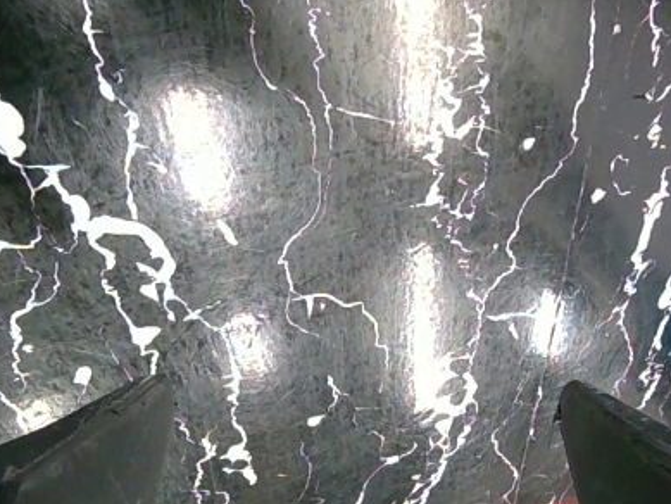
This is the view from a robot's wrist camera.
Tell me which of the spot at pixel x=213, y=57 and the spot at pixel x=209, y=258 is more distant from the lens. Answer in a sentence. The spot at pixel x=209, y=258 is deeper.
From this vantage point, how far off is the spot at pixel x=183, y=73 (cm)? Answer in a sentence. That's 16.1 cm.
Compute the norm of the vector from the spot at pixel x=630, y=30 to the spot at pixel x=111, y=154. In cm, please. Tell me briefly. About 16.1 cm, straight-line.
